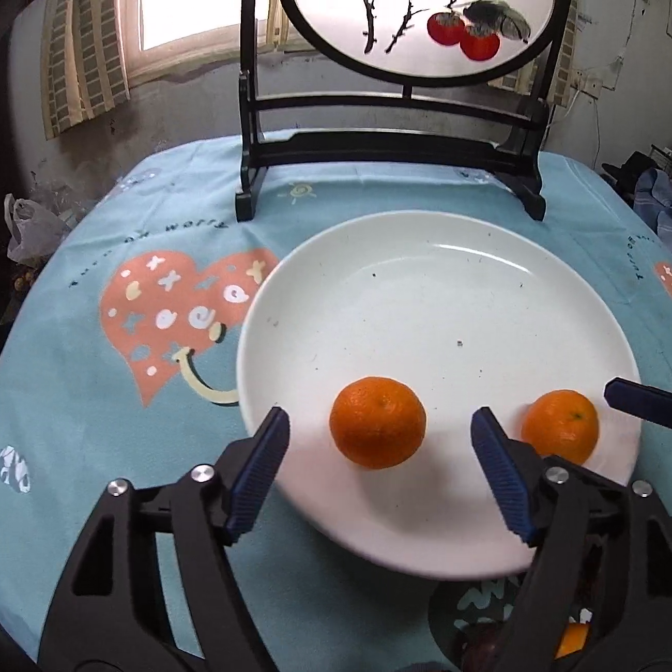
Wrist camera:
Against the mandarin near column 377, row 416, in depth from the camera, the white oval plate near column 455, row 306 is farther.
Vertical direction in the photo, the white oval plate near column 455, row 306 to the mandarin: down.
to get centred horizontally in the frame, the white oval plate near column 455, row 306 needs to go left.
